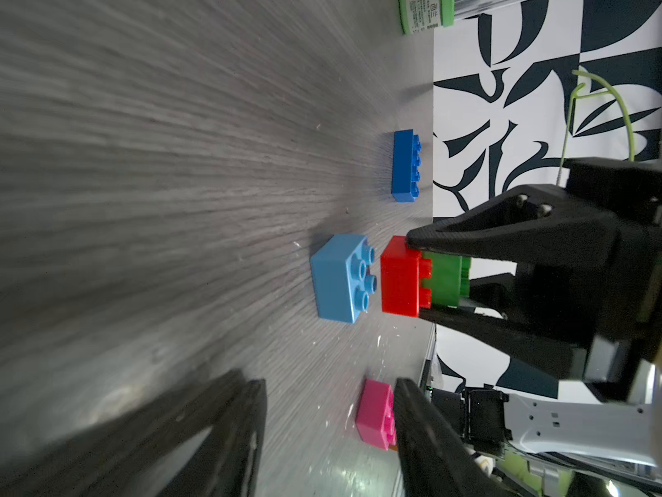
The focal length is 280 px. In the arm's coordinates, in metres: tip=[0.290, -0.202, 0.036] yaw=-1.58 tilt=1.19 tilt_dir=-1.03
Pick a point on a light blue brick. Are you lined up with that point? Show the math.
Light blue brick: at (343, 280)
Going straight down, the gripper lands at: (271, 384)
Offset right in the picture ≈ 0.030 m
Offset up in the picture ≈ 0.034 m
Picture right, in the arm's axes = (cos(yaw), sin(yaw)) = (cos(-1.58), sin(-1.58)) = (-0.009, -1.000)
Picture up, in the arm's axes = (-sin(yaw), cos(yaw)) = (1.000, -0.009)
Move = offset right * picture right + offset up * picture up = 0.030 * (-0.009, -1.000) + 0.034 * (1.000, -0.009) = (0.034, -0.030) m
Target = tip + move = (0.290, -0.202) + (0.034, -0.030) = (0.324, -0.232) m
Distance to move = sqrt(0.034^2 + (-0.030)^2) = 0.045 m
Lined up (within 0.02 m)? 0.045 >= 0.02, so no
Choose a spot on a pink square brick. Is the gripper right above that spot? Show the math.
Pink square brick: at (373, 416)
Going straight down, the gripper lands at: (271, 384)
Offset right in the picture ≈ 0.104 m
Offset up in the picture ≈ -0.061 m
Picture right, in the arm's axes = (cos(yaw), sin(yaw)) = (cos(-1.58), sin(-1.58)) = (-0.009, -1.000)
Picture up, in the arm's axes = (-sin(yaw), cos(yaw)) = (1.000, -0.009)
Move = offset right * picture right + offset up * picture up = 0.104 * (-0.009, -1.000) + (-0.061) * (1.000, -0.009) = (-0.062, -0.103) m
Target = tip + move = (0.290, -0.202) + (-0.062, -0.103) = (0.228, -0.305) m
Distance to move = sqrt((-0.062)^2 + (-0.103)^2) = 0.120 m
Lined up (within 0.02 m)? 0.120 >= 0.02, so no
